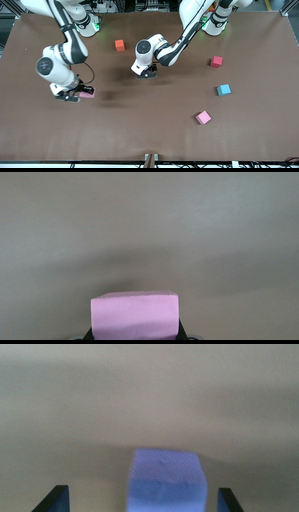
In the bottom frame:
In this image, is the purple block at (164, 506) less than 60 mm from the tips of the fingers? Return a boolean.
True
